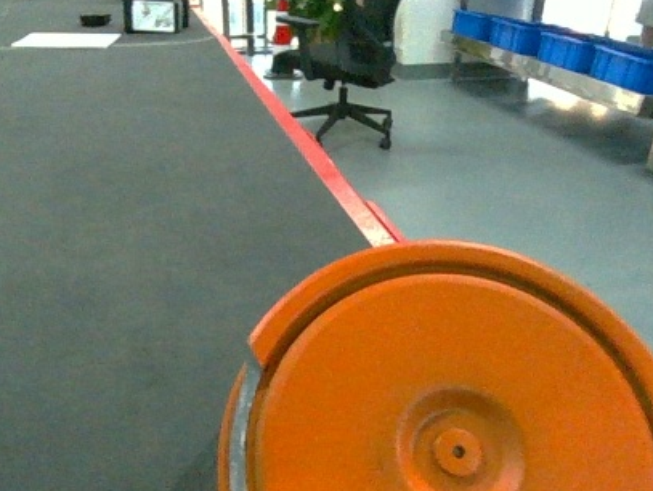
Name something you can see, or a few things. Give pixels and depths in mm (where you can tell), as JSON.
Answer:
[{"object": "round orange cap", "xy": [458, 450], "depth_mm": 65}, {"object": "black office chair", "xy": [355, 0]}]

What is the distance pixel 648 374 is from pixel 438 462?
23mm

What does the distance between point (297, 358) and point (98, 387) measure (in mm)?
408

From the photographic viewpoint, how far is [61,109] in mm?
1026

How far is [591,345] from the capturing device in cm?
6.5

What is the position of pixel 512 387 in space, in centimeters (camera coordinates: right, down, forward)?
(1.9, 1.5, 6.5)

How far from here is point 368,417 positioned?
0.066m

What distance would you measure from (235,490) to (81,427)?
0.377 metres

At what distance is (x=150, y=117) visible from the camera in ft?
3.307

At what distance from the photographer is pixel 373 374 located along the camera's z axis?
0.066m

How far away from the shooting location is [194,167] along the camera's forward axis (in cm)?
83.4

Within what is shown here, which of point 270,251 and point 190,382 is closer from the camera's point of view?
point 190,382

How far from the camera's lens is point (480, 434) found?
6.5cm

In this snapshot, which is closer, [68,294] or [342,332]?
[342,332]

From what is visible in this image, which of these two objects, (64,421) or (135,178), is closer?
(64,421)

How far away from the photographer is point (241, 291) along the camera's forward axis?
0.558 m

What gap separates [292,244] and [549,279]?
583mm

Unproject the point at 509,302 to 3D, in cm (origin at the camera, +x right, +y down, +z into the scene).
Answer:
(1.8, 0.6, 6.5)
